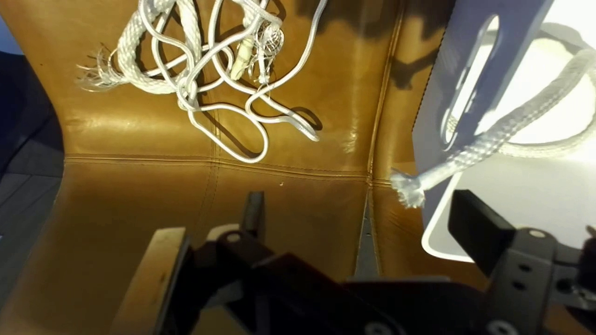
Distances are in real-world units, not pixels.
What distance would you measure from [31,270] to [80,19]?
281mm

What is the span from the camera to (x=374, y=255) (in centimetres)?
40.2

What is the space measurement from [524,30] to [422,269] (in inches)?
10.93

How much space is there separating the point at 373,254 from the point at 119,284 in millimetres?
285

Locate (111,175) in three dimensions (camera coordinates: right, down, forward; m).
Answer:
(-0.247, 0.011, 0.454)

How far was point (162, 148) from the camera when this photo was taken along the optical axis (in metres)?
0.461

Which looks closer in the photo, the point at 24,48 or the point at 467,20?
the point at 467,20

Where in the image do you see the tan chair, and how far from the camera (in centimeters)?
[302,205], 42.2 centimeters

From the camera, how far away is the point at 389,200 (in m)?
0.433

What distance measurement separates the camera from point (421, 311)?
0.273 feet

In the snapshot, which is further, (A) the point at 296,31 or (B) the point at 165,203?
(B) the point at 165,203

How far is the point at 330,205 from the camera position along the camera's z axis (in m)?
0.415

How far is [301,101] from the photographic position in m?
0.401

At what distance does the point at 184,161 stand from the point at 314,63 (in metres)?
0.221

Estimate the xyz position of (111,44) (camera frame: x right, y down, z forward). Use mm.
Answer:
(-210, -140, 387)

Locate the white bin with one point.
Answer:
(447, 79)

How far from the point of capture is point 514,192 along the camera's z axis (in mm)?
373

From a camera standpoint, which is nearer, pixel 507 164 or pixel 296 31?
pixel 296 31

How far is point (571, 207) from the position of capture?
36.2 cm
